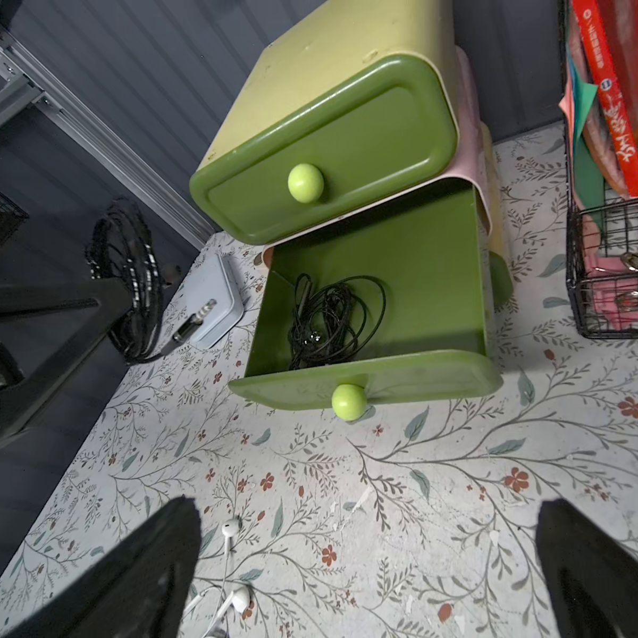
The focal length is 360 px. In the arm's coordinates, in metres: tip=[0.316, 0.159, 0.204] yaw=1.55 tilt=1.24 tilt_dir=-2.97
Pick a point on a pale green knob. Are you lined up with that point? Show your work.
Pale green knob: pixel (303, 178)
Where the gripper would land if lowered vertically: (526, 598)
Gap right in the picture ≈ -0.049 m
Gap up in the picture ≈ 0.193 m
Picture right, in the arm's axes = (cos(yaw), sin(yaw)) = (cos(1.55), sin(1.55)) = (0.021, 1.000)
Picture up, in the arm's axes = (-sin(yaw), cos(yaw)) = (-1.000, 0.021)
Move = gap right * picture right + gap up * picture up = -0.049 * (0.021, 1.000) + 0.193 * (-1.000, 0.021) = (-0.194, -0.045) m
Target = tip + move = (0.316, 0.159) + (-0.194, -0.045) = (0.122, 0.114) m
Length of the move = sqrt((-0.194)^2 + (-0.045)^2) = 0.199 m
Lined up (within 0.02 m)? 0.199 >= 0.02, so no
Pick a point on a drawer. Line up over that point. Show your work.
Drawer: pixel (378, 136)
Where the gripper would land if lowered vertically: (526, 598)
Gap right in the picture ≈ 0.005 m (measured in the arm's xy plane; from this camera angle, the point appears left of the landing spot)
Gap up in the picture ≈ 0.197 m
Picture right, in the arm's axes = (cos(yaw), sin(yaw)) = (cos(1.55), sin(1.55)) = (0.021, 1.000)
Picture up, in the arm's axes = (-sin(yaw), cos(yaw)) = (-1.000, 0.021)
Move = gap right * picture right + gap up * picture up = 0.005 * (0.021, 1.000) + 0.197 * (-1.000, 0.021) = (-0.197, 0.009) m
Target = tip + move = (0.316, 0.159) + (-0.197, 0.009) = (0.119, 0.168) m
Length of the move = sqrt((-0.197)^2 + 0.009^2) = 0.197 m
Lined up to begin with (within 0.02 m)? 0.197 >= 0.02, so no
